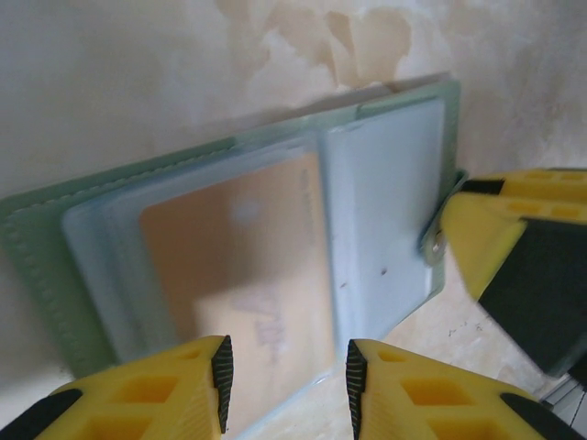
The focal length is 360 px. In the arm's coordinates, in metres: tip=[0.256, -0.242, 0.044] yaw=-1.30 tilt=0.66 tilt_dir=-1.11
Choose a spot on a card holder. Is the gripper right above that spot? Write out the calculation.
Card holder: at (37, 266)
Spot straight below the gripper: (238, 308)
Gap right in the picture ≈ -0.049 m
Gap up in the picture ≈ 0.027 m
Picture right, in the arm's axes = (cos(yaw), sin(yaw)) = (cos(-1.30), sin(-1.30)) = (0.267, -0.964)
Picture up, in the arm's axes = (-sin(yaw), cos(yaw)) = (0.964, 0.267)
Move = gap right * picture right + gap up * picture up = -0.049 * (0.267, -0.964) + 0.027 * (0.964, 0.267) = (0.013, 0.054) m
New position = tip + move = (0.256, -0.242) + (0.013, 0.054) = (0.269, -0.188) m
Distance to move = sqrt(0.013^2 + 0.054^2) = 0.056 m
Lined up (within 0.02 m)? 0.056 >= 0.02, so no
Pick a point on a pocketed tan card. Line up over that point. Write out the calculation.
Pocketed tan card: at (238, 266)
Spot straight below the gripper: (238, 308)
Gap right in the picture ≈ 0.001 m
Gap up in the picture ≈ 0.015 m
Picture right, in the arm's axes = (cos(yaw), sin(yaw)) = (cos(-1.30), sin(-1.30)) = (0.267, -0.964)
Picture up, in the arm's axes = (-sin(yaw), cos(yaw)) = (0.964, 0.267)
Move = gap right * picture right + gap up * picture up = 0.001 * (0.267, -0.964) + 0.015 * (0.964, 0.267) = (0.015, 0.003) m
New position = tip + move = (0.256, -0.242) + (0.015, 0.003) = (0.271, -0.239) m
Distance to move = sqrt(0.015^2 + 0.003^2) = 0.015 m
Lined up before the move (within 0.02 m)? 0.015 < 0.02, so yes
